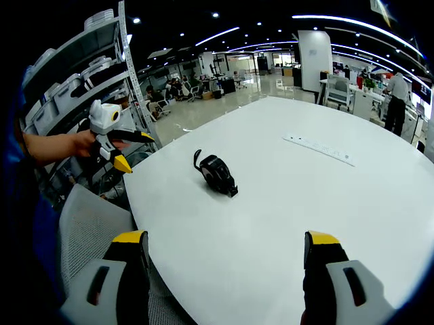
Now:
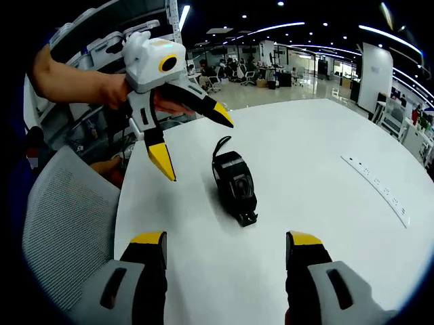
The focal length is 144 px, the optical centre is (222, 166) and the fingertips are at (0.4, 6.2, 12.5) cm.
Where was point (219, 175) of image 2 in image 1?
[208, 170]
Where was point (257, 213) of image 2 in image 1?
[236, 186]
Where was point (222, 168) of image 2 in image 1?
[209, 165]
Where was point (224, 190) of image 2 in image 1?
[214, 177]
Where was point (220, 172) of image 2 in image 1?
[209, 168]
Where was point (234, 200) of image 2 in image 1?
[222, 181]
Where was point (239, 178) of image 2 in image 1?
[220, 166]
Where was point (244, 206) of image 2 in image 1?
[228, 184]
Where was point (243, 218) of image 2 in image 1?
[229, 191]
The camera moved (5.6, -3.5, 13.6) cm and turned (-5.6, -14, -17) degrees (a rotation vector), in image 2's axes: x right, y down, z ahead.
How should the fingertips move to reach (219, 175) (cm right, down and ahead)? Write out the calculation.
Match in image 1: (208, 170)
Lens distortion: small
Without the rotation = (208, 170) rotated by (5.6, 14, 17) degrees = (244, 157)
Parallax in x = 244 − 219 = 25 px
Pixels from centre = 244 − 222 = 22 px
Depth = (focal length × move right − pixels from centre × move ahead) ÷ parallax = (144 × 5.6 − 22 × 13.6) ÷ 25 = (806.4 − 299.2) ÷ 25 = 507.2 ÷ 25 = 20.3 cm
Right of the camera = (x − centre x) × depth ÷ focal length = (219 − 222) × 20.3 ÷ 144 = -0.4 cm
Down from the camera = (y − centre y) × depth ÷ focal length = (175 − 166) × 20.3 ÷ 144 = 1.3 cm
From the fingertips = (right, down, depth) − fingertips = (-0.4, 1.3, 20.3) − (0.4, 6.2, 12.5) = (-0.8, -4.9, 7.8) cm
Between the fingers? no
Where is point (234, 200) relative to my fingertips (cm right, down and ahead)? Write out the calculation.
Match in image 1: (222, 181)
Lens distortion: small
Without the rotation = (222, 181) rotated by (5.6, 14, 17) degrees = (255, 172)
Parallax in y = 172 − 200 = -28 px
Pixels from centre = 172 − 166 = 6 px
Depth = (focal length × move down − pixels from centre × move ahead) ÷ parallax = (144 × (-3.5) − 6 × 13.6) ÷ (-28) = (-504 − 81.6) ÷ (-28) = -585.6 ÷ (-28) = 20.9 cm
Right of the camera = (x − centre x) × depth ÷ focal length = (234 − 222) × 20.9 ÷ 144 = 1.7 cm
Down from the camera = (y − centre y) × depth ÷ focal length = (200 − 166) × 20.9 ÷ 144 = 4.9 cm
From the fingertips = (right, down, depth) − fingertips = (1.7, 4.9, 20.9) − (0.4, 6.2, 12.5) = (1.3, -1.3, 8.4) cm
Between the fingers? no
